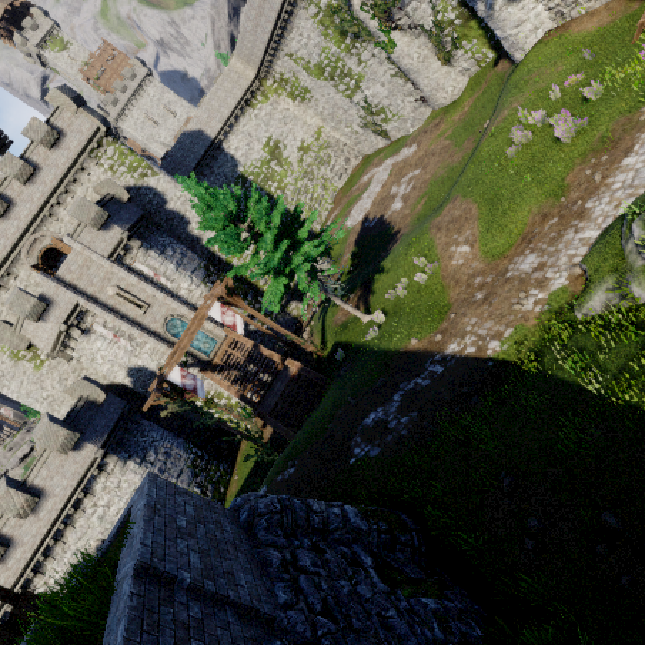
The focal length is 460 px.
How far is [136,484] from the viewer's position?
27327 millimetres

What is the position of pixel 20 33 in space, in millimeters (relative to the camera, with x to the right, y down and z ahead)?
(-46786, -44646, 70684)

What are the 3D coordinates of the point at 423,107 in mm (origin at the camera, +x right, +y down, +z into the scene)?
(8072, -17265, 37247)

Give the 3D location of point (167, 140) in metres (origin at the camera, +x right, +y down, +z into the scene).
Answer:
(-25.59, -29.89, 75.35)

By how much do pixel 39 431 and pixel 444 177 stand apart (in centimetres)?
2740

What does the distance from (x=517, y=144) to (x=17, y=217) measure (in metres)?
31.5

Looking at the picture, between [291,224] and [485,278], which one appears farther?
[291,224]

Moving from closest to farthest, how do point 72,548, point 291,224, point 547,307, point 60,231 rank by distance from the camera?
point 547,307 < point 291,224 < point 72,548 < point 60,231

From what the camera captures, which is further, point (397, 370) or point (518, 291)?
point (397, 370)

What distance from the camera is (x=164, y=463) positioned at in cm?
2863

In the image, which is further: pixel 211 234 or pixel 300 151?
pixel 300 151

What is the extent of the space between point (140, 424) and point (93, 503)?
5198mm

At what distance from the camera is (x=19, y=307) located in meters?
27.9

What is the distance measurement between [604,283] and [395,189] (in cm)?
2348

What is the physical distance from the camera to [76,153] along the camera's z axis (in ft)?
106

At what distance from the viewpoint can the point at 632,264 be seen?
11277mm

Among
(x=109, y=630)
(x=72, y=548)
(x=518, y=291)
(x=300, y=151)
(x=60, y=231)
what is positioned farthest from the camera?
(x=300, y=151)

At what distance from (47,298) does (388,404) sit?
79.0 feet

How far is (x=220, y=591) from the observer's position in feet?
19.4

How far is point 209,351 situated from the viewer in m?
32.7

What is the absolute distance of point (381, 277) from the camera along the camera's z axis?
25.0m

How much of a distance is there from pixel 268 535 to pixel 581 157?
16.6 m

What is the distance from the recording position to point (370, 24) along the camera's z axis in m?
31.7
